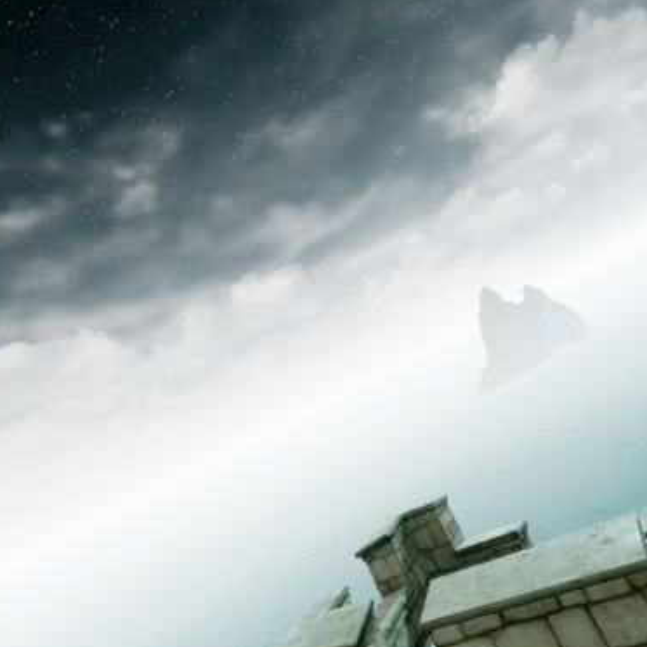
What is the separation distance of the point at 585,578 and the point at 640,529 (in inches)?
27.0

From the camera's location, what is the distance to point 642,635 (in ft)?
15.3

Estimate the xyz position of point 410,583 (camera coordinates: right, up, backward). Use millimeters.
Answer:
(1339, -3889, -8609)

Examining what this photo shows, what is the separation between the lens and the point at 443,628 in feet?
18.0

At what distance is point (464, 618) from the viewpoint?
5.32 meters

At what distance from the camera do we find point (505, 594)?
5.20 metres

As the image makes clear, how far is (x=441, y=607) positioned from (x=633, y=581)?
70.8 inches

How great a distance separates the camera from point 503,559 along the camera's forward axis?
566 cm

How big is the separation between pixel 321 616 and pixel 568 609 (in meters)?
2.97

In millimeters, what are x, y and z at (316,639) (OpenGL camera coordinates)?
(-50, -3464, -6403)

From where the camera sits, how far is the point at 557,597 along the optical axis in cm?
495

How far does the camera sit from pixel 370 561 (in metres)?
8.91

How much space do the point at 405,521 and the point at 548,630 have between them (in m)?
4.31

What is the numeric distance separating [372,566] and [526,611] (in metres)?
4.13

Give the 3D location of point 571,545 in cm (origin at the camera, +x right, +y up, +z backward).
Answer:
(233, -205, -524)

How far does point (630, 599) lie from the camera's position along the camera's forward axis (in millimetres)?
4681

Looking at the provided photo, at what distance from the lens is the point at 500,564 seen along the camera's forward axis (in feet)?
18.4
